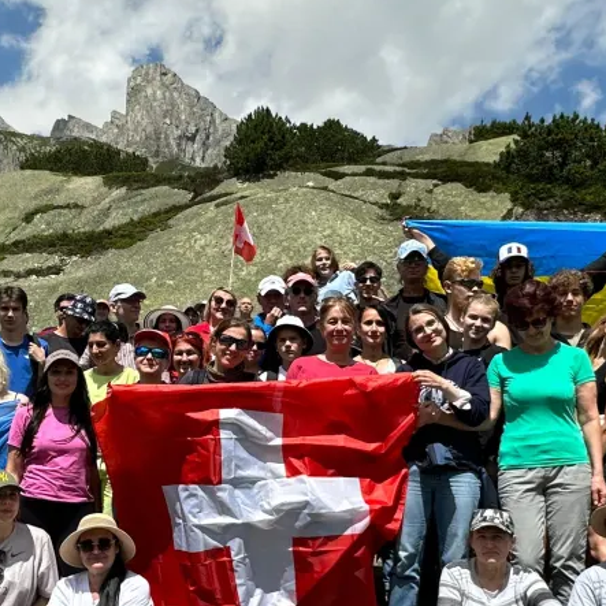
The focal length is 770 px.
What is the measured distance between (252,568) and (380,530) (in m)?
1.00

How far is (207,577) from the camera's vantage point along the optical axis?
5786mm

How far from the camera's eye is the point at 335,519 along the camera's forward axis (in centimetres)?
593

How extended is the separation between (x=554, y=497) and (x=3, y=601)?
3.71m

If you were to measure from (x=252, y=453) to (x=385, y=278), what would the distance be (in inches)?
620

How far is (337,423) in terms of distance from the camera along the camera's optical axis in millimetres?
6016

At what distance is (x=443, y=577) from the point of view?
514cm

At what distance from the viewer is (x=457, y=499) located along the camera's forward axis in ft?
18.4

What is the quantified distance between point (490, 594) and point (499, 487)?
824mm

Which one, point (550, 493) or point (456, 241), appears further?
point (456, 241)

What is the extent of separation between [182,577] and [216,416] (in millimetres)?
1184

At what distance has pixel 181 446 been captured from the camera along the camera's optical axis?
588cm

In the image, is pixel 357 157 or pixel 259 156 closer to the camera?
pixel 259 156

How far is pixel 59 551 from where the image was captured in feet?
17.0

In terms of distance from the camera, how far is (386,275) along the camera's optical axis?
21.5 m

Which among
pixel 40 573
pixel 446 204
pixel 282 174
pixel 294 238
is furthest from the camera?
pixel 282 174

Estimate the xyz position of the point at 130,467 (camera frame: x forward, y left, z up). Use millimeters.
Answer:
(5806, 1307, -1223)

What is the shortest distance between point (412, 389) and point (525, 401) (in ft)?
2.67

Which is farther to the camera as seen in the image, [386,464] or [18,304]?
[18,304]

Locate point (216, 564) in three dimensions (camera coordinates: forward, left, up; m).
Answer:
(5.81, 0.65, -1.91)

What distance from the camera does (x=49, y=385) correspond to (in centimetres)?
559

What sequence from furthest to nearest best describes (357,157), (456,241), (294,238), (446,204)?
(357,157), (446,204), (294,238), (456,241)

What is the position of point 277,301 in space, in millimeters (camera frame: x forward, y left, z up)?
(8857, 317, 30)
